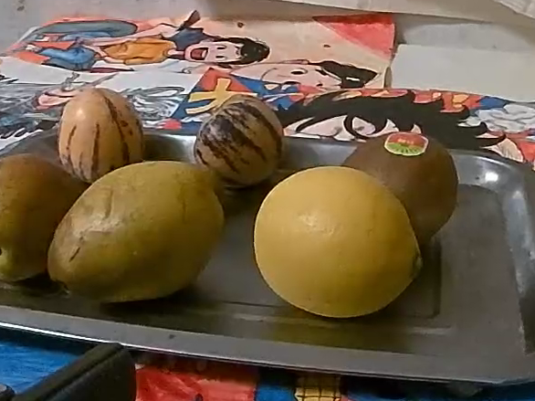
To blur out the kiwi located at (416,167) for privacy, which half of the image can stay sharp, right or left?
A. left B. right
A. left
Which side edge of the image is the yellow round fruit located at (335,241) not nearer to than the kiwi, left or right?
A. left B. right
B. right
Rotate this image 180 degrees: would the kiwi then appear lower than the yellow round fruit located at (335,241)?
A. yes B. no
A. yes
